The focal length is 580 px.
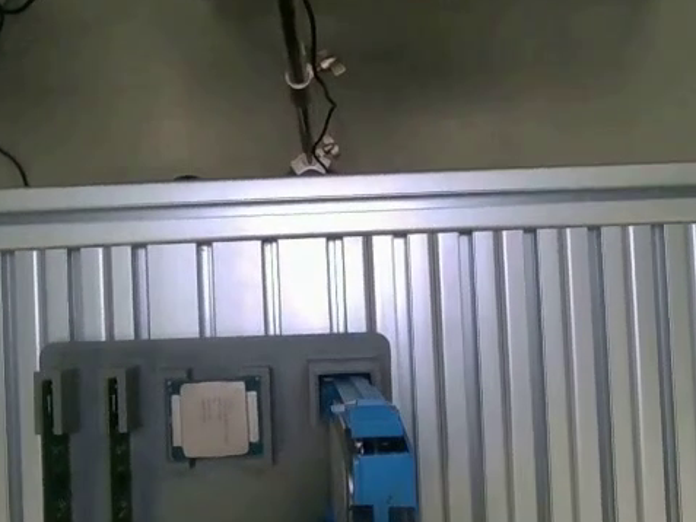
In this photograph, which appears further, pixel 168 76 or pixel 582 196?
pixel 168 76

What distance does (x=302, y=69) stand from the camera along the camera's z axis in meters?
0.51

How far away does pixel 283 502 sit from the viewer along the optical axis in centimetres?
32.1

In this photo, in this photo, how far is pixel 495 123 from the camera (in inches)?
48.99

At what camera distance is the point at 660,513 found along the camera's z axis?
338mm

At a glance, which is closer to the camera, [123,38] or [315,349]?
[315,349]

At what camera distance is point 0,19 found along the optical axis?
4.061 feet

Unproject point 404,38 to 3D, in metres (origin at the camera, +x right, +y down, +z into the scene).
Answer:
(0.121, -0.473, 1.260)

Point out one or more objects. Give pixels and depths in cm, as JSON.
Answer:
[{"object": "disk", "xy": [371, 461], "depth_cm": 18.0}]

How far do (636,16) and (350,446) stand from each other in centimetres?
140.6

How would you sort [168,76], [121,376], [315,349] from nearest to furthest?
[121,376] → [315,349] → [168,76]

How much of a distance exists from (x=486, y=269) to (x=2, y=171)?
118.6 cm

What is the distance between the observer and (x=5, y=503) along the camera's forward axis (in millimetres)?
323

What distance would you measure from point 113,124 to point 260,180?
101.1cm

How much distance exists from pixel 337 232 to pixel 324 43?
1008 mm

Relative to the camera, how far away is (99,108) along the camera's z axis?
4.012 feet

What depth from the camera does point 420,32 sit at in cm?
126.4

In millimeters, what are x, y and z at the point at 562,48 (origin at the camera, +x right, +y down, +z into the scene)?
(463, -457, 1277)
